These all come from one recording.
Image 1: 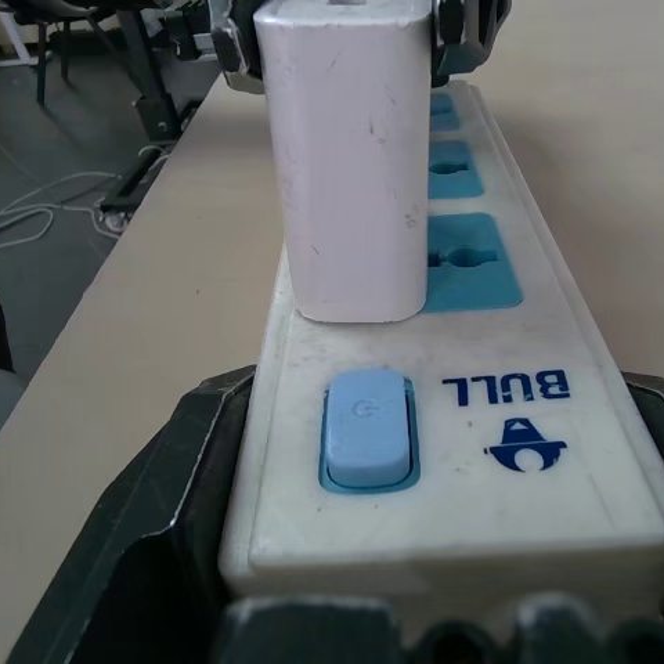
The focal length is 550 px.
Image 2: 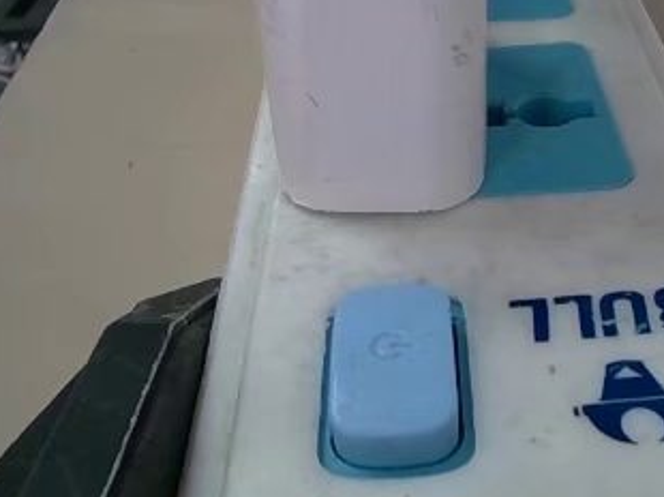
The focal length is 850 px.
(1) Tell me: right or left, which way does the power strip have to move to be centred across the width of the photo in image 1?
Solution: left
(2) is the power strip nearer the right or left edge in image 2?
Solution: right
